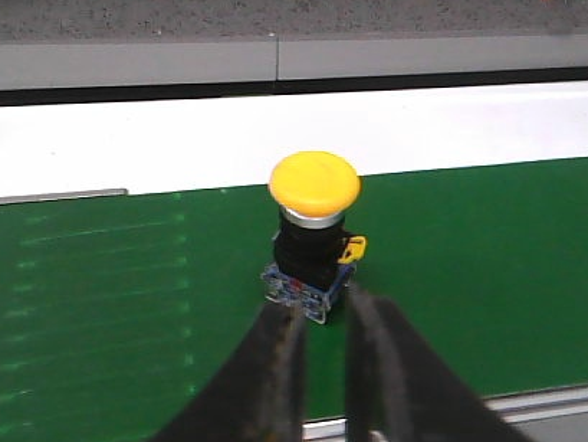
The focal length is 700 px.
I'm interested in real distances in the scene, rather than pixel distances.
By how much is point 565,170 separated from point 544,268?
84 mm

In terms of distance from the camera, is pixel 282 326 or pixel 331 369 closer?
pixel 282 326

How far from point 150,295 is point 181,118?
9.50 inches

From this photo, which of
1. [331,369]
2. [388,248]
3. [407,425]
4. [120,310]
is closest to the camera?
[407,425]

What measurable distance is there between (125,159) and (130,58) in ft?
0.289

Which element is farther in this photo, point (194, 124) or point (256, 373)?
point (194, 124)

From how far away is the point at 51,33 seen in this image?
0.518 metres

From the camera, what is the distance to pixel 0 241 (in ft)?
1.192

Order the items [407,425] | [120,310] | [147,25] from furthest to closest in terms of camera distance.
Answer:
[147,25]
[120,310]
[407,425]

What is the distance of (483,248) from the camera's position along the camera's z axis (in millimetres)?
368

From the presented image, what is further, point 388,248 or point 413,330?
point 388,248

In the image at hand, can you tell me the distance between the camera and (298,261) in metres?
0.318

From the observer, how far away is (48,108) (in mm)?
555

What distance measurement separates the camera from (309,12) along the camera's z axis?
526mm

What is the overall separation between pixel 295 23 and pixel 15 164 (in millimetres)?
227

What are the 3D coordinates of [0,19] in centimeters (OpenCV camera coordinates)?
(-20.7, -14.3, 50.5)

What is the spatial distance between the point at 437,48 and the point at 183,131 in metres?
0.221

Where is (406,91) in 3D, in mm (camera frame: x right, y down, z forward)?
(95, -109, 588)

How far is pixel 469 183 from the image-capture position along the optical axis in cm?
40.4

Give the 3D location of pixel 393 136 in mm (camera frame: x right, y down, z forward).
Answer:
(77, -66, 544)

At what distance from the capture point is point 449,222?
38.1 cm

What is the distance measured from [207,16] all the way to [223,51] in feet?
0.125

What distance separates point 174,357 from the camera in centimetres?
31.7
